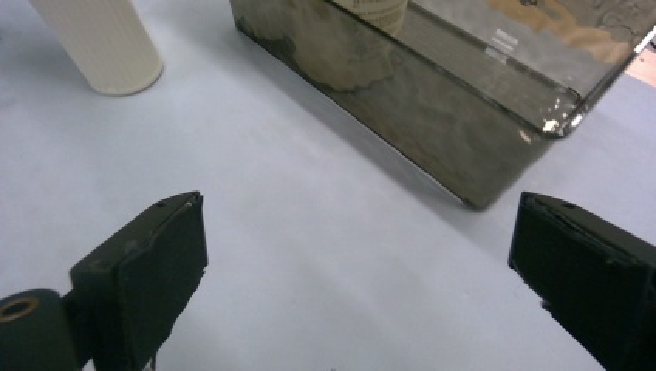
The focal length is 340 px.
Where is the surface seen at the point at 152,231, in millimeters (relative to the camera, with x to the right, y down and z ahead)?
(-35, 9, 68)

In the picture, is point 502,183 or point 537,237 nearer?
point 537,237

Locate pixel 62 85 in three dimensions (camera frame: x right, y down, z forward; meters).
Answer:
(-0.204, -0.076, 0.257)

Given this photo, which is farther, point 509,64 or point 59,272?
point 509,64

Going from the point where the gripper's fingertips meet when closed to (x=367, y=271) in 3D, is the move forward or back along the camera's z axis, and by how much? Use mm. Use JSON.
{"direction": "forward", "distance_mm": 76}

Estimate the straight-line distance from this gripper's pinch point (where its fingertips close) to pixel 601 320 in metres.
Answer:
0.068

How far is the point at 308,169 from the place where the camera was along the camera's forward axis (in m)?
0.222

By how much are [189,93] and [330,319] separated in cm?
19.3

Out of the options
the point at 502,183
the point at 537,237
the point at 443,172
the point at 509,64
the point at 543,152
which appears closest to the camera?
the point at 537,237

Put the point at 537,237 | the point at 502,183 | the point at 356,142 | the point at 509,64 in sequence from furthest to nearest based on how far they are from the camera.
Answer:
the point at 509,64, the point at 356,142, the point at 502,183, the point at 537,237

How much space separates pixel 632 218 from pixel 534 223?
0.630ft

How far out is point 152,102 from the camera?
25.0 cm

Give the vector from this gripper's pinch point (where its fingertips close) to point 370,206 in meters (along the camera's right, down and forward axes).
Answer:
(0.018, 0.007, 0.097)

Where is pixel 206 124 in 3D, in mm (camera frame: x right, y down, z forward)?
(-86, -43, 240)

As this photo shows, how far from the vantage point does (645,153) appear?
235 millimetres

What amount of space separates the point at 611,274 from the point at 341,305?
13.4cm

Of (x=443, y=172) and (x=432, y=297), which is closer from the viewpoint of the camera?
(x=432, y=297)

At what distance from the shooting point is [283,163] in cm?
22.4

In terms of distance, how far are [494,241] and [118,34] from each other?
27.3 cm

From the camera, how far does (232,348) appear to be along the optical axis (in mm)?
167

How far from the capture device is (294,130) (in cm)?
23.9

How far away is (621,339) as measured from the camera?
6.1 cm

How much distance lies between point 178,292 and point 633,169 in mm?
289

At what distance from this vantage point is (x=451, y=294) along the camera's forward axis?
0.183m

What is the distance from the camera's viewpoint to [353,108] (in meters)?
0.237

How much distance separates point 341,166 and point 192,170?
0.097 metres

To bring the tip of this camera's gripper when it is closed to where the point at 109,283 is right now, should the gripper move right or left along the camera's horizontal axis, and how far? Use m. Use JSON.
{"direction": "left", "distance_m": 0.046}
